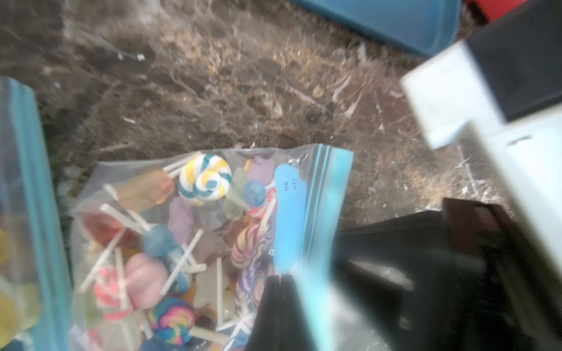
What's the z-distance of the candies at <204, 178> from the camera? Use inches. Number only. 3.9
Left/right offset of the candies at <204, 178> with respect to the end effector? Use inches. 1.5 left
